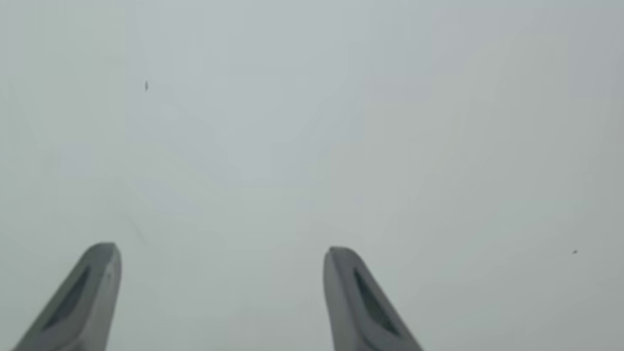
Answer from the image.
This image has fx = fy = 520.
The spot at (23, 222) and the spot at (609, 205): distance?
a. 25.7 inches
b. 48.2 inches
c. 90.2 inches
a
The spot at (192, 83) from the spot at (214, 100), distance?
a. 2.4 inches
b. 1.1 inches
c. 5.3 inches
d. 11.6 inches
b
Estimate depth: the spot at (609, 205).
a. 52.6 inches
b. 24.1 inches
b
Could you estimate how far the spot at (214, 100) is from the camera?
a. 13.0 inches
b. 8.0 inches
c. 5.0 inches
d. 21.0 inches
d
